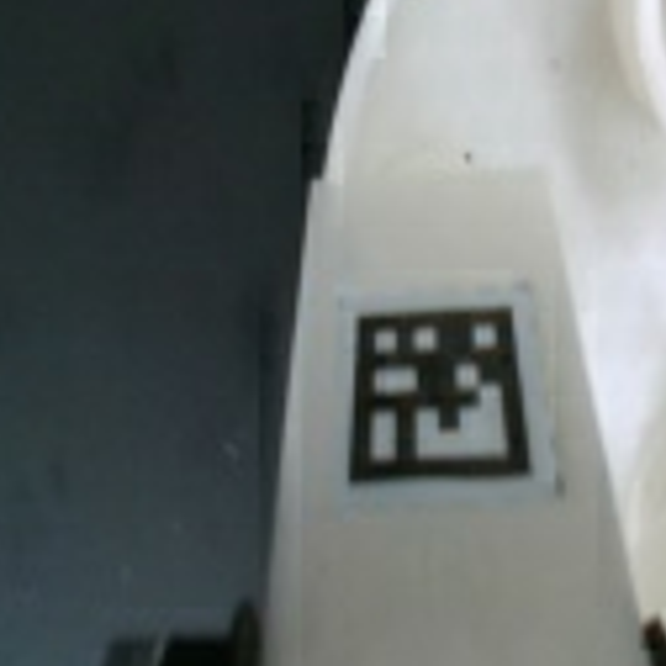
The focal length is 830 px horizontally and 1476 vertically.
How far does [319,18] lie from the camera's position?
6.12 inches

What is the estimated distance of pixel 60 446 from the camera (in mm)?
177

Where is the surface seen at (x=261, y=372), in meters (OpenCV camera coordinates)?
(-0.014, 0.004, 0.169)

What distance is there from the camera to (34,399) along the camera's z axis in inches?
6.92

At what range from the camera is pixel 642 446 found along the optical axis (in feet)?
0.50

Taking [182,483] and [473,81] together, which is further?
[182,483]

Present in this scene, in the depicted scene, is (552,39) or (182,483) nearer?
(552,39)

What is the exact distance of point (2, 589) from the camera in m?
0.18

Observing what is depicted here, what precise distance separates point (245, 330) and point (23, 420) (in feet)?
0.16

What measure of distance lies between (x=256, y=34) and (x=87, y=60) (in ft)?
0.11

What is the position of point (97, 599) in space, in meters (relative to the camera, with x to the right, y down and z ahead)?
(-0.049, 0.031, 0.182)

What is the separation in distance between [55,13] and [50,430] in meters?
0.05

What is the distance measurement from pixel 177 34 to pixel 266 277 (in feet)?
0.10

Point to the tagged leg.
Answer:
(441,393)

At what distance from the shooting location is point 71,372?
17.4 cm

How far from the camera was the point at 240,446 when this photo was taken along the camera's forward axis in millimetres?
172

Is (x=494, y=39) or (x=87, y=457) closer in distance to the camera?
(x=494, y=39)

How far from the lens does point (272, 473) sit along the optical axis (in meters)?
0.17
